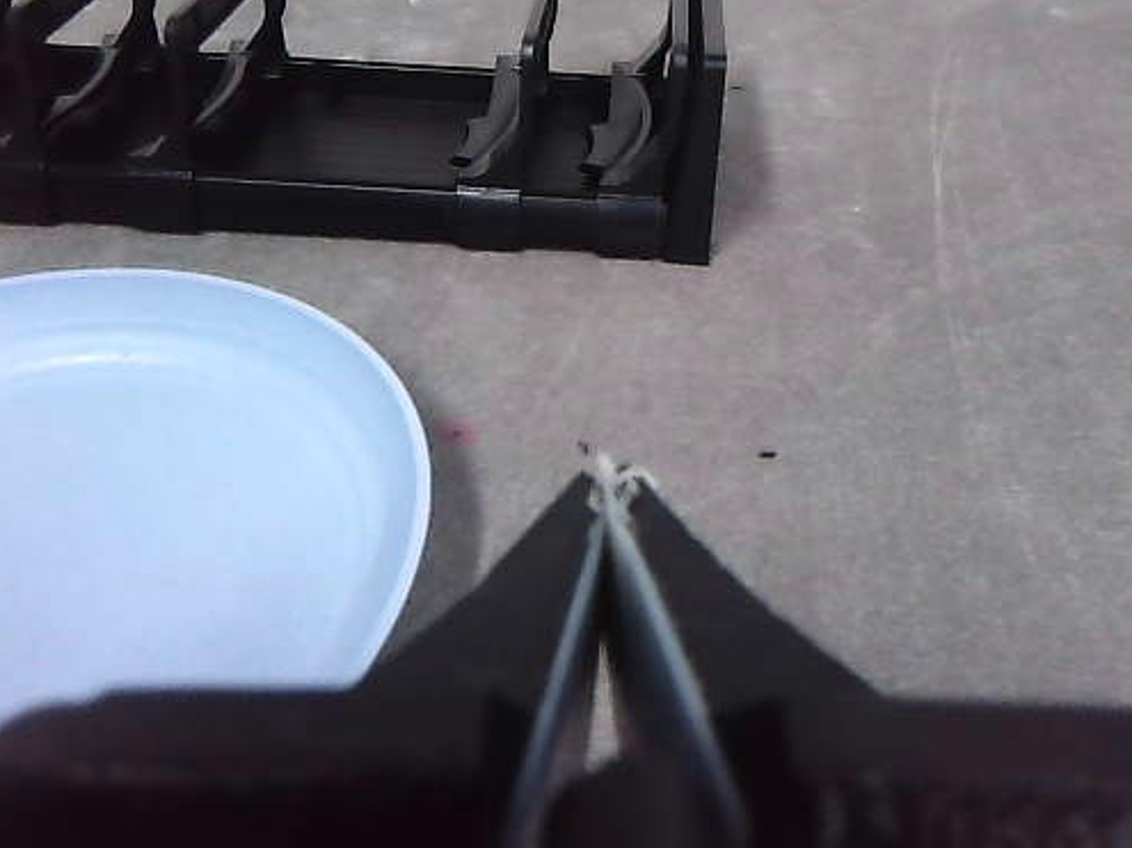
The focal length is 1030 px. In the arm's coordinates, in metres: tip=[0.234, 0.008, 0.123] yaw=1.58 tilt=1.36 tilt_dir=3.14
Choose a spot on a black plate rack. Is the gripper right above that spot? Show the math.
Black plate rack: at (145, 129)
Spot straight below the gripper: below the image
Gap right in the image ≈ -0.187 m
Gap up in the image ≈ 0.303 m
Image right, in the arm's axes = (cos(yaw), sin(yaw)) = (cos(1.58), sin(1.58)) = (-0.009, 1.000)
Image up, in the arm's axes = (-sin(yaw), cos(yaw)) = (-1.000, -0.009)
Move = gap right * image right + gap up * image up = -0.187 * (-0.009, 1.000) + 0.303 * (-1.000, -0.009) = (-0.301, -0.190) m
Goal = tip + move = (0.234, 0.008) + (-0.301, -0.190) = (-0.067, -0.182) m
Distance to move = sqrt((-0.301)^2 + (-0.190)^2) = 0.356 m
Lined up (within 0.02 m)? 0.356 >= 0.02, so no
